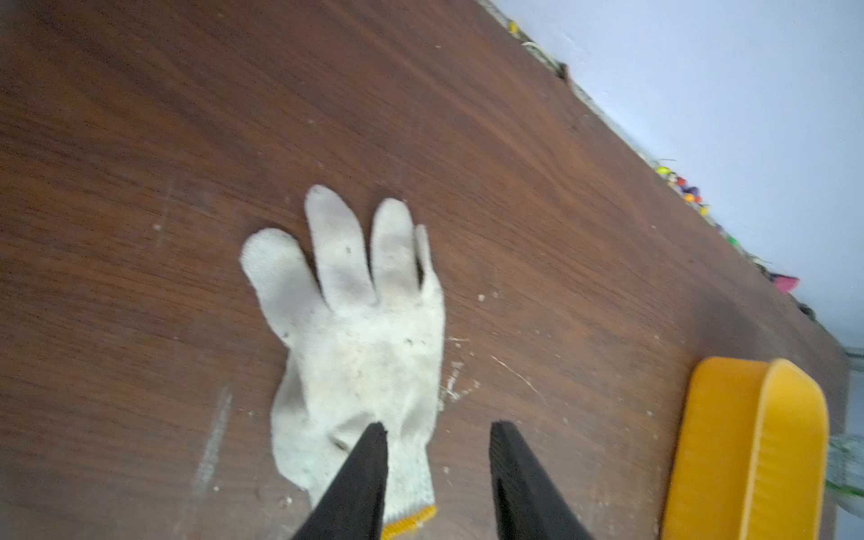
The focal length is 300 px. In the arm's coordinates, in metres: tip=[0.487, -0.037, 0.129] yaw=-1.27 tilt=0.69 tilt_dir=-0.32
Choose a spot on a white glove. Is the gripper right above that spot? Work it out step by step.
White glove: at (356, 347)
Spot straight below the gripper: (363, 366)
Offset right in the image ≈ -0.006 m
Offset up in the image ≈ 0.012 m
Image right, in the arm's axes = (cos(yaw), sin(yaw)) = (cos(-1.27), sin(-1.27)) = (0.296, -0.955)
Image up, in the arm's axes = (-sin(yaw), cos(yaw)) = (0.955, 0.296)
Move = offset right × image right + offset up × image up = -0.006 × (0.296, -0.955) + 0.012 × (0.955, 0.296) = (0.010, 0.009) m
Goal = tip + move = (0.487, -0.037) + (0.010, 0.009) = (0.497, -0.028) m
Length of the move = √(0.010² + 0.009²) = 0.013 m
Lined up (within 0.02 m)? 0.013 < 0.02, so yes
